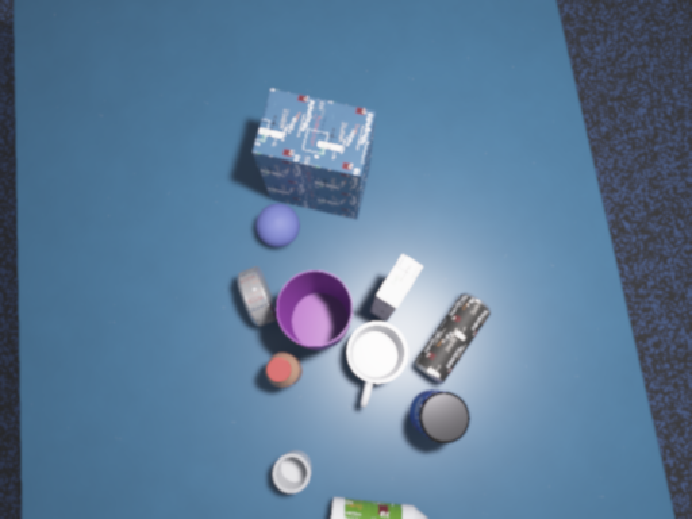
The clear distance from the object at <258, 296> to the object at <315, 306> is 14 mm.
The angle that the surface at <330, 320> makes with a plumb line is 90°.
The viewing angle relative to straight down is 12°.
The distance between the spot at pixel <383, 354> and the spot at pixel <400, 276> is 193 mm.
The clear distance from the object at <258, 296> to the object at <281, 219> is 39 mm.
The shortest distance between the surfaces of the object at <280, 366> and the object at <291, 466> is 90 mm.
